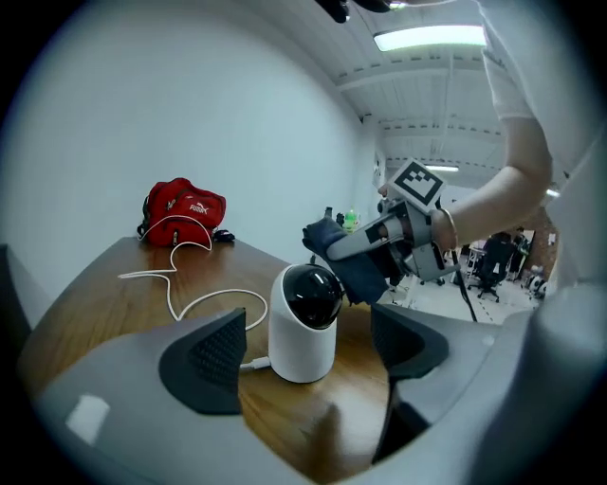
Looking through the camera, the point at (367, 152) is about 2197 millimeters away.
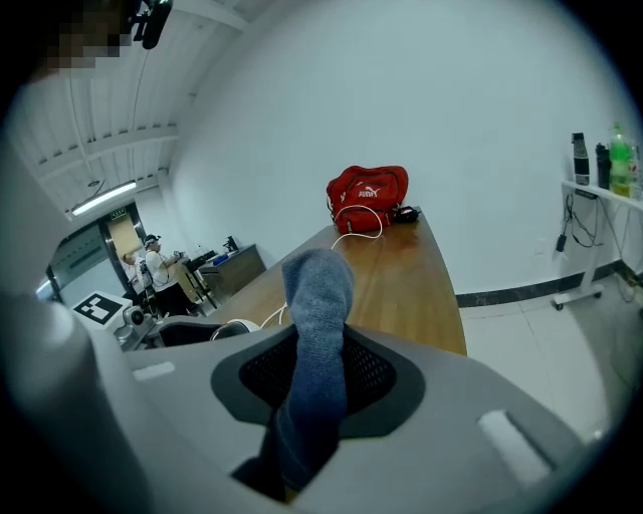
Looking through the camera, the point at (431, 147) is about 589 millimeters away.
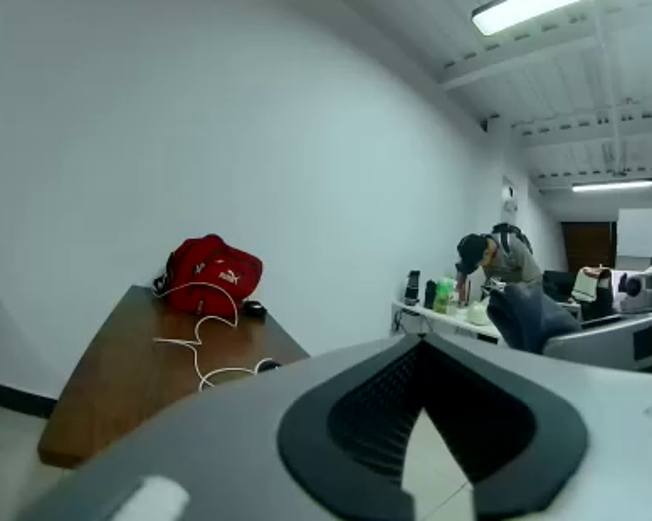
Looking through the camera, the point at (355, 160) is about 1621 millimeters away.
